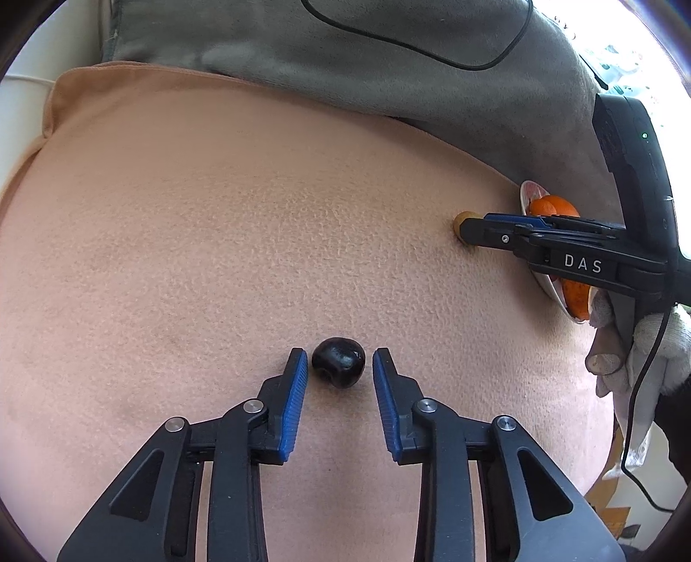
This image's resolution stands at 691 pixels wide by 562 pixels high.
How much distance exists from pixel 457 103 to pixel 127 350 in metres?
0.270

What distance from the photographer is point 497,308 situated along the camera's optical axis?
18.5 centimetres

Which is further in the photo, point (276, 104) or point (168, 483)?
point (276, 104)

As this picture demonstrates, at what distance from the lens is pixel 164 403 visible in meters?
0.092

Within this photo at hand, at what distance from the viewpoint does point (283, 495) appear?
95mm

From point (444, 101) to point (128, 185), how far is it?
0.233 meters

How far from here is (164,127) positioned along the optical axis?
0.133 meters

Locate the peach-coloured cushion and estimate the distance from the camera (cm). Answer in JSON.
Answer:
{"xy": [216, 242], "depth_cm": 12.7}

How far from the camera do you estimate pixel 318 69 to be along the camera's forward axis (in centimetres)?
16.0

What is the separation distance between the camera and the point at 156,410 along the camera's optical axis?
0.294 feet

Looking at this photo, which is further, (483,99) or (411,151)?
(411,151)

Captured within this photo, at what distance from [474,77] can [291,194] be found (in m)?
0.175

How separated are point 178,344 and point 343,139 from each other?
0.583ft

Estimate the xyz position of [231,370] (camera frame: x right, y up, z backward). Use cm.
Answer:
(-5.0, -3.8, -11.0)

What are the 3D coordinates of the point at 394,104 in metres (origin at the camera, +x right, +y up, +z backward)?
(0.044, 0.148, -0.175)

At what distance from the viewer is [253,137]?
0.508 feet

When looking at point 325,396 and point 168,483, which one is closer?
point 168,483

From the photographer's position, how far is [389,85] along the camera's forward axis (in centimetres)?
16.6
